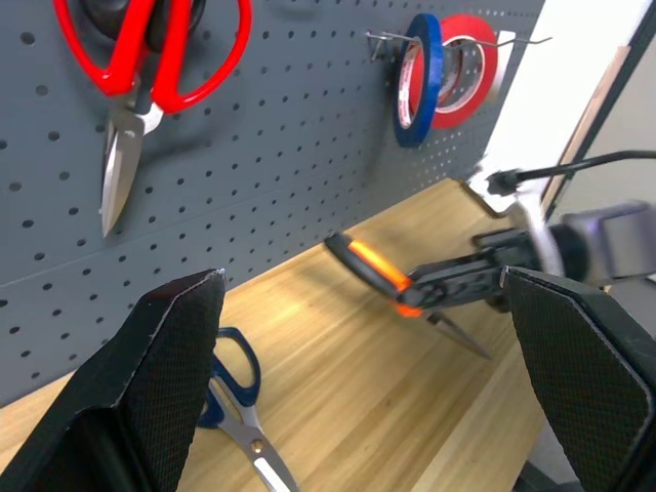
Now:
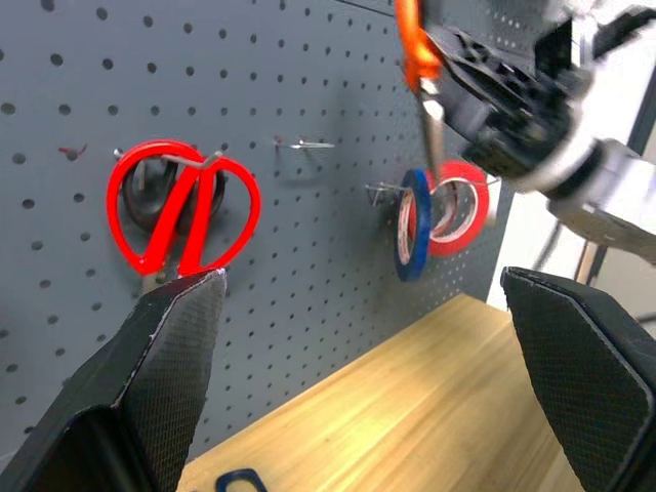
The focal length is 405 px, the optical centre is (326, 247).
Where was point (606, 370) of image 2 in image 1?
on the gripper
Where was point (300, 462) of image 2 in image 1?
[284, 323]
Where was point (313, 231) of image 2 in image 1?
[305, 79]
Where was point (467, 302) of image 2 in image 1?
[451, 187]
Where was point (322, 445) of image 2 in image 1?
[305, 309]
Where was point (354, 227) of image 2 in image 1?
[350, 82]
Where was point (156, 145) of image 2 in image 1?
out of view
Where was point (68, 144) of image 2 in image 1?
out of view
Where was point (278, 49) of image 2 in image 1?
out of view
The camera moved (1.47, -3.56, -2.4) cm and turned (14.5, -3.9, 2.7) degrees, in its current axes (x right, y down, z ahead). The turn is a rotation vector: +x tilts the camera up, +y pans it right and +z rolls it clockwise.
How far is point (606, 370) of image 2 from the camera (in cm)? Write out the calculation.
Match in image 1: it moves with the camera, so can't triangulate
Depth by eye ≈ 6.6 cm
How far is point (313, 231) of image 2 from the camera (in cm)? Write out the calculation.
Match in image 1: (305, 79)
Lens distortion: small
Without the rotation = (305, 79) rotated by (-14.5, 3.9, -2.7) degrees = (328, 190)
Parallax in y = 190 − 231 = -41 px
Pixels from centre = 190 − 247 = -57 px
Depth = (focal length × move down − pixels from centre × move ahead) / parallax = (405 × (-3.56) − (-57) × (-2.4)) / (-41) = (-1441.8 − 136.8) / (-41) = -1578.6 / (-41) = 38.5 cm
